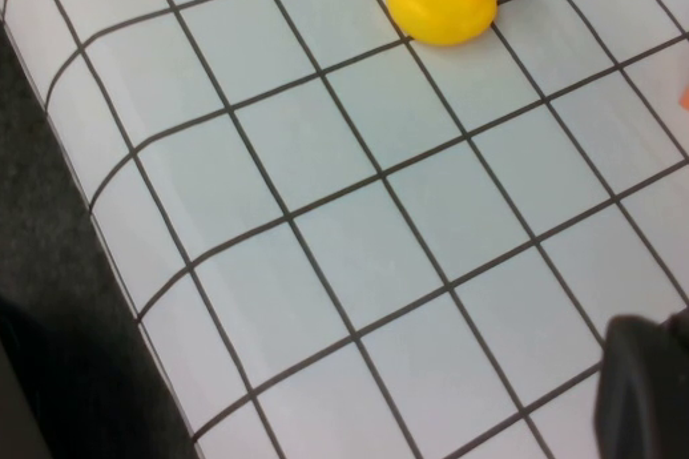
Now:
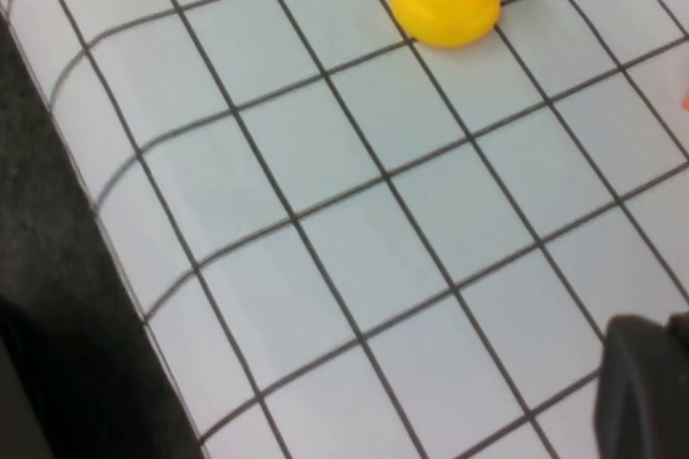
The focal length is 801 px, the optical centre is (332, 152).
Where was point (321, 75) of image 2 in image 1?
[317, 73]
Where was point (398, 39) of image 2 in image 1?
[394, 37]
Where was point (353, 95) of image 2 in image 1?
[348, 93]
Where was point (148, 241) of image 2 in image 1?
[142, 239]
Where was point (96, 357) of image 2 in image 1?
[95, 357]
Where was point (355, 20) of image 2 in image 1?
[351, 18]
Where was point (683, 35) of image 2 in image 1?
[680, 33]
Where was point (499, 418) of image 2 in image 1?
[492, 415]
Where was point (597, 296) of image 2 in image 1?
[594, 294]
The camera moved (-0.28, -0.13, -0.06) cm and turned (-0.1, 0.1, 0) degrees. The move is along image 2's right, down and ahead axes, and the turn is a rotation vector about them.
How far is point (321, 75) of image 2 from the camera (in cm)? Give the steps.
Same point in image 1: (317, 73)
Lens distortion: small
Corrected for the turn = (317, 73) rotated by (0.1, -0.1, 0) degrees = (316, 72)
Disparity in x = 316 - 321 = -5 px, too small to triangulate
Estimated depth ≈ 38.6 cm
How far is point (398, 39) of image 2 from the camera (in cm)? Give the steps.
Same point in image 1: (394, 37)
Lens distortion: small
Corrected for the turn = (394, 37) rotated by (0.1, -0.1, 0) degrees = (393, 36)
Disparity in x = 393 - 398 = -5 px, too small to triangulate
Estimated depth ≈ 40.4 cm
